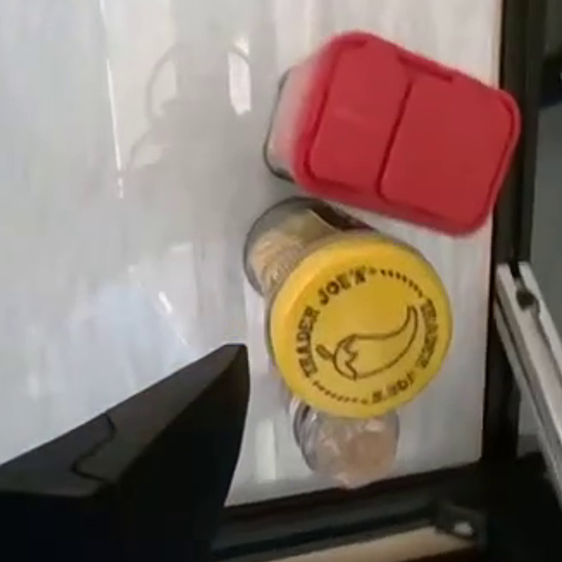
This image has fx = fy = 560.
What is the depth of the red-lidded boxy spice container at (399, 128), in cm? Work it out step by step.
Actual span ≈ 4.7 cm
Edge pixels: (368, 211), (420, 54)
Span in the image = √((420 - 368)² + (211 - 54)²) = 165 px
Distance from the camera = focal length × actual span / span in the image = 560 × 4.7 / 165 = 16.0 cm
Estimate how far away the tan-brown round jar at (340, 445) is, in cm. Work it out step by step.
Actual span ≈ 3.9 cm
Edge pixels: (296, 440), (395, 452)
Span in the image = √((395 - 296)² + (452 - 440)²) = 100 px
Distance from the camera = focal length × actual span / span in the image = 560 × 3.9 / 100 = 21.8 cm
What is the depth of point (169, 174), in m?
0.22
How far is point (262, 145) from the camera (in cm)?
23.2
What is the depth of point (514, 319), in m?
0.27
